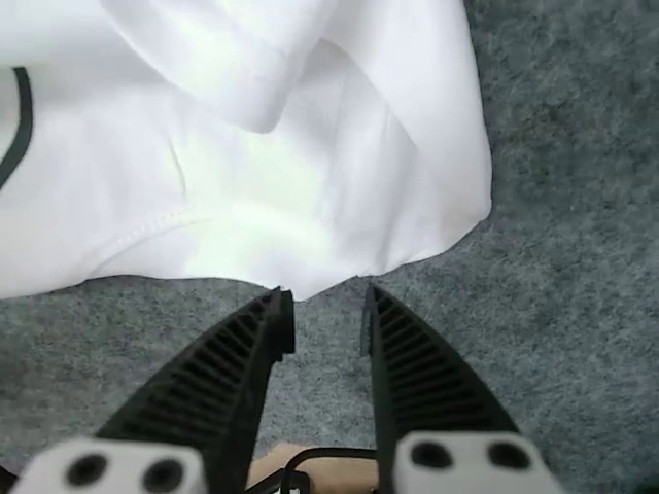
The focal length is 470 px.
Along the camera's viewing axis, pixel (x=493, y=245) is 0.159m out.
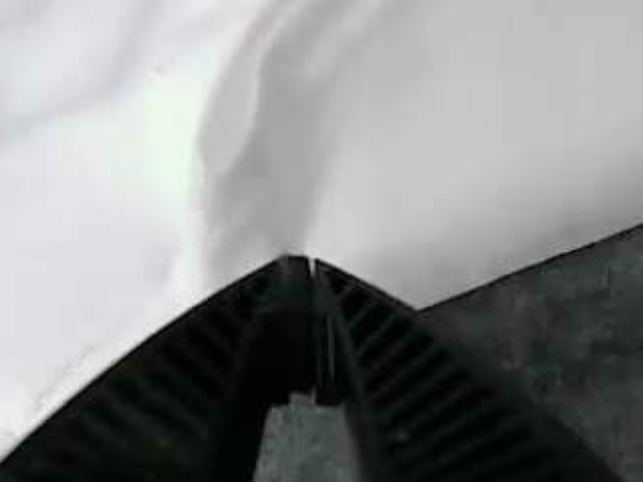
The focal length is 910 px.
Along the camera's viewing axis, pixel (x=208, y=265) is 0.179m out.
